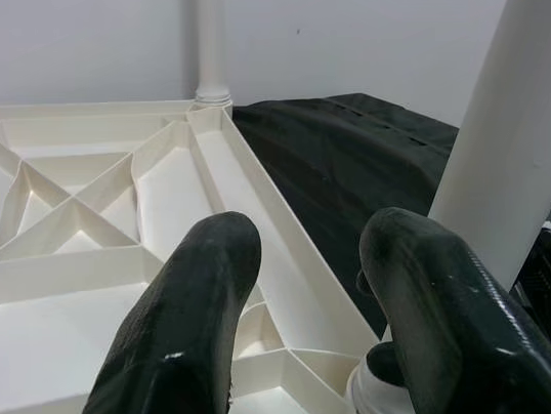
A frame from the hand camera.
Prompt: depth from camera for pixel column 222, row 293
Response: 0.068 m

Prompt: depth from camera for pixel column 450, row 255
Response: 0.069 m

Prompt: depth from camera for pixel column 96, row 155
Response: 0.419 m

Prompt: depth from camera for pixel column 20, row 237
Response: 0.280 m

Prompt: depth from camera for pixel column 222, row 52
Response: 0.555 m

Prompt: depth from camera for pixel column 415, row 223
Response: 0.082 m

